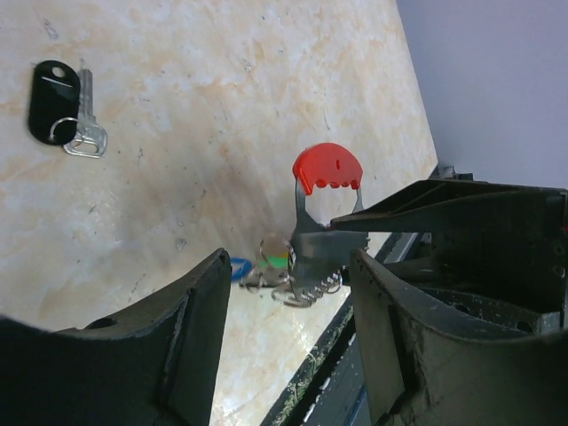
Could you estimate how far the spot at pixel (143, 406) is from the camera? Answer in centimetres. That's 6.7 centimetres.
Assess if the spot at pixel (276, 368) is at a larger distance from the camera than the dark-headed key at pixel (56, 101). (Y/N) Y
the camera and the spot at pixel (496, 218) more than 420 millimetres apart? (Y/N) N
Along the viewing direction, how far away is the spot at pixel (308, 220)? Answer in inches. It's about 7.6 inches away.
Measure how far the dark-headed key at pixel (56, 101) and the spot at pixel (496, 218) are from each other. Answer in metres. About 0.242 metres.
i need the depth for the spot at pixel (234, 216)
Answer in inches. 11.1 inches from the camera.
